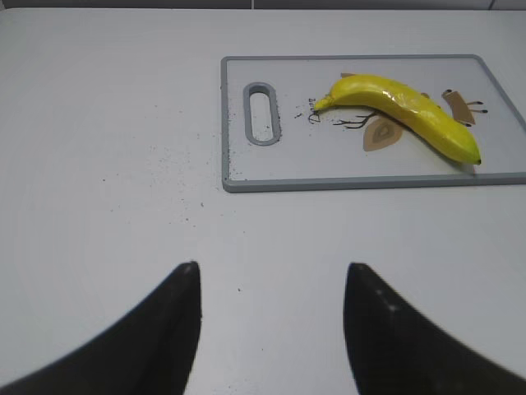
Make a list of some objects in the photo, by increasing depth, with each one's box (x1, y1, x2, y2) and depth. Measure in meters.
1. yellow banana: [314, 75, 481, 165]; 0.426 m
2. gray cutting board: [221, 55, 526, 192]; 0.448 m

